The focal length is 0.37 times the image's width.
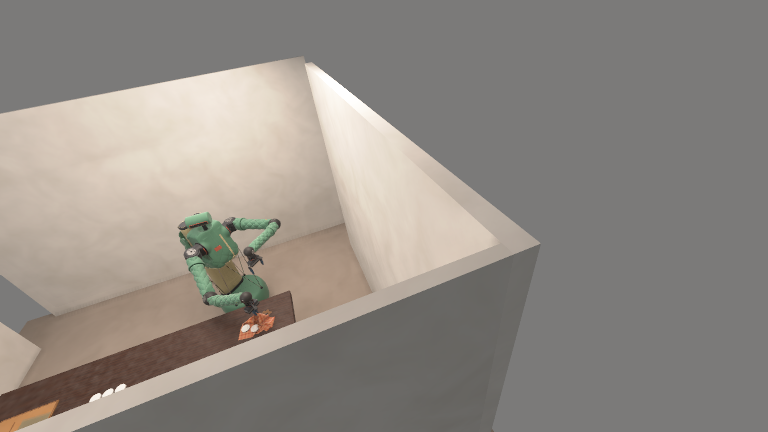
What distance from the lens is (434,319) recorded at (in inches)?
25.96

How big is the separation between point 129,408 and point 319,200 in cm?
392.1

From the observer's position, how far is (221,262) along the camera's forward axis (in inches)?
119.74

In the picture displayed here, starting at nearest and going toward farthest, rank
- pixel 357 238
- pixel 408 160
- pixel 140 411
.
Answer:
pixel 140 411, pixel 408 160, pixel 357 238

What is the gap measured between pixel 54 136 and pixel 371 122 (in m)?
3.504

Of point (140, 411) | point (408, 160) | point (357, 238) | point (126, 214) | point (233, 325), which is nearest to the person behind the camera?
point (140, 411)

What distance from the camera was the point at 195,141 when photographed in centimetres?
335.6

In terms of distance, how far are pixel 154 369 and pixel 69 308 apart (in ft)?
9.136

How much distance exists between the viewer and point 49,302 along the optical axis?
3.724 meters

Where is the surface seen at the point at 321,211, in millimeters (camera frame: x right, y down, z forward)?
(-925, -67, 4434)

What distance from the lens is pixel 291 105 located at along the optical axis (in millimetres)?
3513

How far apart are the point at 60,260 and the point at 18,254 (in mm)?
337

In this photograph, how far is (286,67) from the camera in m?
3.289

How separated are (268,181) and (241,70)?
1.316 m

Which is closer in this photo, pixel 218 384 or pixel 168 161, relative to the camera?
pixel 218 384

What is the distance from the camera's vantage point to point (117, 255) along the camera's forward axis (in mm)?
3716

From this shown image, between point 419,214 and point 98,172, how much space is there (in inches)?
149.98

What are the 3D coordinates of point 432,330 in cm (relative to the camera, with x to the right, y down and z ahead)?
(11.0, 26.1, 68.1)

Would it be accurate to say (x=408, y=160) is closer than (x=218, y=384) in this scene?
No

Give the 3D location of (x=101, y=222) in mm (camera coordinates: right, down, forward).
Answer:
(-3257, 75, 3453)

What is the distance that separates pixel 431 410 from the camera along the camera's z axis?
94.1 centimetres

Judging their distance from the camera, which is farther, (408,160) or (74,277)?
(74,277)

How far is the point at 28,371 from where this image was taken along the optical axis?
325.2 cm
